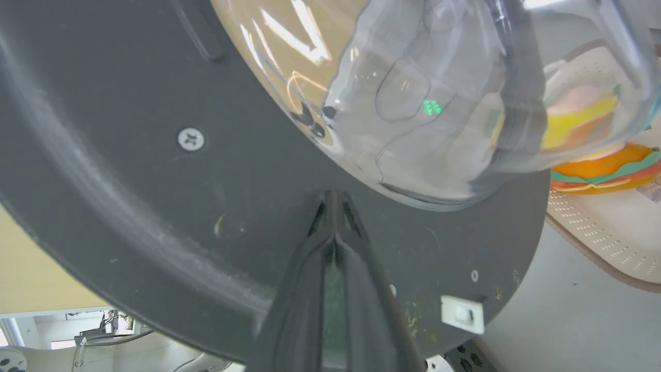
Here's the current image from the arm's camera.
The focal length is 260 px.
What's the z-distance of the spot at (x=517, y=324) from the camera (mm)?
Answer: 479 millimetres
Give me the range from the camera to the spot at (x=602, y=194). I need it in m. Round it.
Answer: 0.39 metres
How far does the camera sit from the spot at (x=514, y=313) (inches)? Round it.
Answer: 19 inches
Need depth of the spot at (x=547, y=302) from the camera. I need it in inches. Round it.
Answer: 18 inches
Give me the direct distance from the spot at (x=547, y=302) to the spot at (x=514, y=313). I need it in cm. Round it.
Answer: 7 centimetres
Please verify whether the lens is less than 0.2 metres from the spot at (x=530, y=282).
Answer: No
